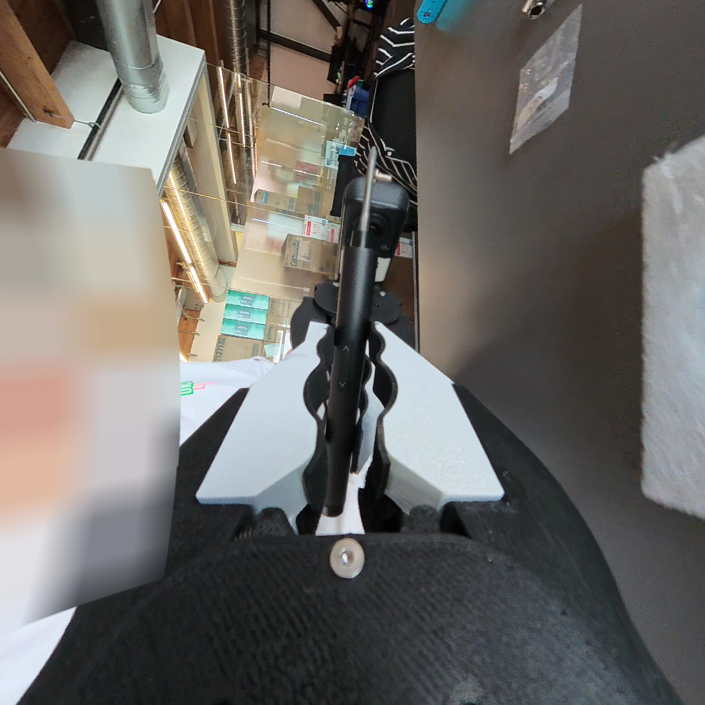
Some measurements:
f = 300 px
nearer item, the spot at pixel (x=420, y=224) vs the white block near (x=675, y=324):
the white block near (x=675, y=324)
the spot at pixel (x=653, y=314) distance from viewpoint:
10.2 cm
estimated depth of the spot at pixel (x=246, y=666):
4.0 cm
